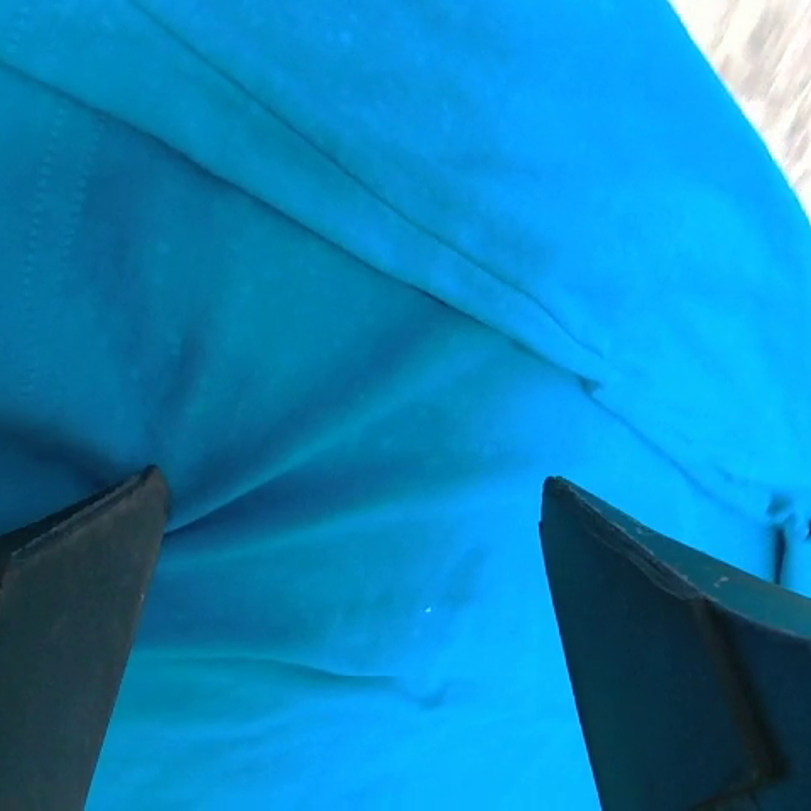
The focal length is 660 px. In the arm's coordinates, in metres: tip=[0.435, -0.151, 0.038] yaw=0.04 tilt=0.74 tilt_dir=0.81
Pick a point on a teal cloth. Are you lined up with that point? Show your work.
Teal cloth: pixel (367, 266)
Where the gripper would land if it went straight down: (302, 450)
Offset right in the picture ≈ 0.021 m
Offset up in the picture ≈ 0.044 m
Picture right, in the arm's axes = (cos(yaw), sin(yaw)) = (cos(0.04), sin(0.04)) = (0.999, 0.040)
Picture up, in the arm's axes = (-sin(yaw), cos(yaw)) = (-0.040, 0.999)
Move = offset right · picture right + offset up · picture up = 0.021 · (0.999, 0.040) + 0.044 · (-0.040, 0.999) = (0.019, 0.045) m
Goal = tip + move = (0.435, -0.151) + (0.019, 0.045) = (0.454, -0.106) m
Distance to move = √(0.019² + 0.045²) = 0.049 m
Lined up (within 0.02 m)? 0.049 ≥ 0.02, so no
